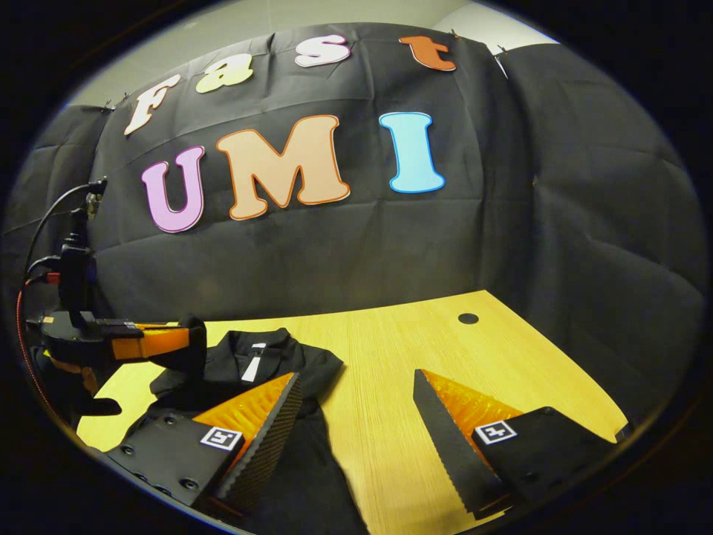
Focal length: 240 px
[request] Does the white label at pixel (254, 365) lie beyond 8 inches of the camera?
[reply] yes
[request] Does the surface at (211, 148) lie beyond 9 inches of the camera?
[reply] yes
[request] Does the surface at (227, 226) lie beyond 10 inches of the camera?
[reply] yes
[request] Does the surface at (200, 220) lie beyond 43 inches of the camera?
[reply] no
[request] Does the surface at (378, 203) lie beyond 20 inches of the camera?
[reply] yes
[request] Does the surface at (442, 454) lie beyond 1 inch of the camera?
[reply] yes
